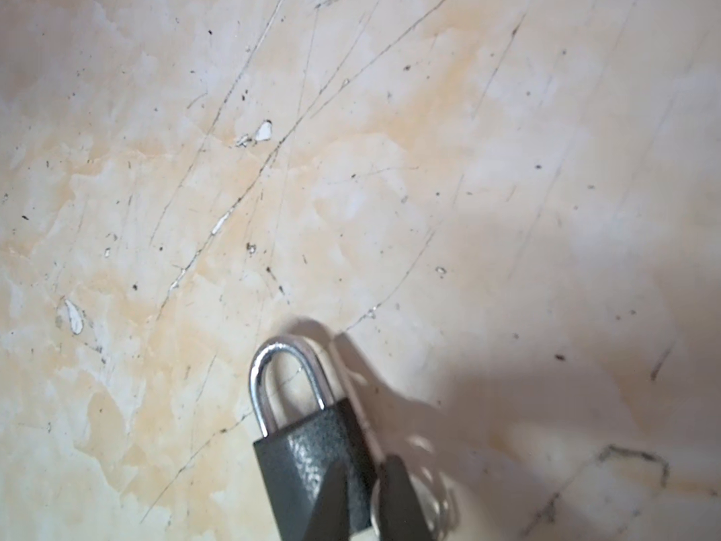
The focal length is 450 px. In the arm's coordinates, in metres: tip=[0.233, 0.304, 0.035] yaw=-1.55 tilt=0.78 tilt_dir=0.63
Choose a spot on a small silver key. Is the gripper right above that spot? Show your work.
Small silver key: pixel (442, 502)
Where the gripper would land: (402, 455)
Offset right in the image ≈ 0.010 m
Offset up in the image ≈ -0.009 m
Image right, in the arm's axes = (cos(yaw), sin(yaw)) = (cos(-1.55), sin(-1.55)) = (0.021, -1.000)
Image up, in the arm's axes = (-sin(yaw), cos(yaw)) = (1.000, 0.021)
Move = offset right × image right + offset up × image up = 0.010 × (0.021, -1.000) + (-0.009) × (1.000, 0.021) = (-0.009, -0.010) m
Goal = tip + move = (0.233, 0.304) + (-0.009, -0.010) = (0.224, 0.294) m
Distance to move = √((-0.009)² + (-0.010)²) = 0.013 m
Lined up (within 0.02 m)? 0.013 < 0.02, so yes
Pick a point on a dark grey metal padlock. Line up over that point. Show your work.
Dark grey metal padlock: pixel (306, 460)
Where the gripper would land: (402, 455)
Offset right in the image ≈ -0.021 m
Offset up in the image ≈ -0.002 m
Image right, in the arm's axes = (cos(yaw), sin(yaw)) = (cos(-1.55), sin(-1.55)) = (0.021, -1.000)
Image up, in the arm's axes = (-sin(yaw), cos(yaw)) = (1.000, 0.021)
Move = offset right × image right + offset up × image up = -0.021 × (0.021, -1.000) + (-0.002) × (1.000, 0.021) = (-0.002, 0.021) m
Goal = tip + move = (0.233, 0.304) + (-0.002, 0.021) = (0.231, 0.325) m
Distance to move = √((-0.002)² + 0.021²) = 0.021 m
Lined up already (within 0.02 m)? 0.021 ≥ 0.02, so no
